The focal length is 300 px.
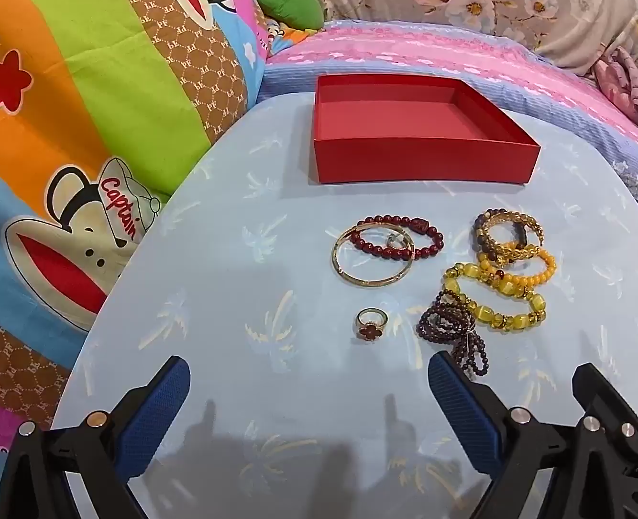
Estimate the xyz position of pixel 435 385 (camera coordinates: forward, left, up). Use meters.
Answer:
(0.104, -0.047, -0.050)

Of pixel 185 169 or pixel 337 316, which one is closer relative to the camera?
pixel 337 316

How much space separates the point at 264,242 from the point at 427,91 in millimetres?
380

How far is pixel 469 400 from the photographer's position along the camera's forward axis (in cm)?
7.5

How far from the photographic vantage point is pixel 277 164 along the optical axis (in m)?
0.32

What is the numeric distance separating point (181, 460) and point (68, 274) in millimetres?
220

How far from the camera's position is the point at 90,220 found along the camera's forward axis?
24.9 cm

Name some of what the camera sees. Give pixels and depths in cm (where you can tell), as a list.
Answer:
- empty red box (421, 160): 25.6 cm
- dark purple bead string (444, 321)
- round light-blue table (258, 293): 20.9 cm
- dark red bead bracelet (382, 250)
- gold bangle (354, 276)
- red stone (368, 324): 17.3 cm

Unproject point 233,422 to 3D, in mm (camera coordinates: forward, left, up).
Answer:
(151, 50, -97)

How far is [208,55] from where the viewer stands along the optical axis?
1.108 feet

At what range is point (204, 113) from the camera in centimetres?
35.7

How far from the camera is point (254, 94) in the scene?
0.48 meters

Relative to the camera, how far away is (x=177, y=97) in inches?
12.13

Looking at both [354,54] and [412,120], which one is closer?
[412,120]

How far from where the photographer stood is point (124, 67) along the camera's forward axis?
0.23 metres

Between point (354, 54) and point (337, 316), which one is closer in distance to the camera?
point (337, 316)

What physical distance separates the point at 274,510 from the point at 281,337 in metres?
0.11

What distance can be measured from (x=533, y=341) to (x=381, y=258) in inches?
5.28
